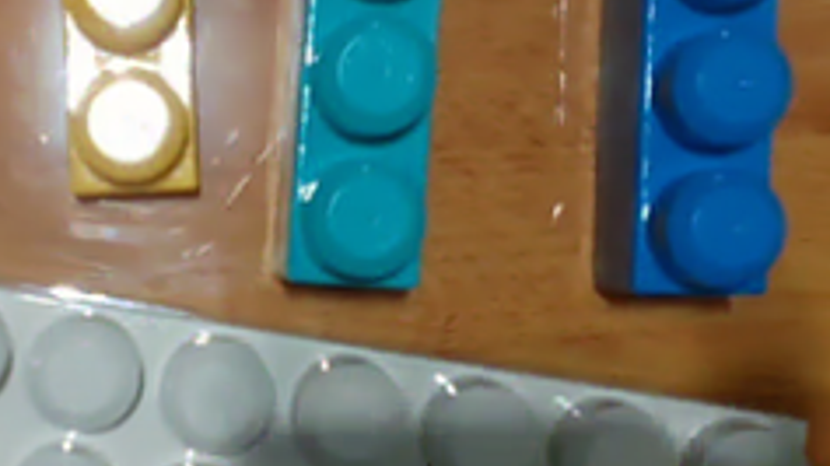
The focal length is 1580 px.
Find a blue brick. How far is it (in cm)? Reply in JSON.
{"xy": [698, 78], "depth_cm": 34.8}
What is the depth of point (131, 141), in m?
0.363
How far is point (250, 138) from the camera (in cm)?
40.1
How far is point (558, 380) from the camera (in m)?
0.406
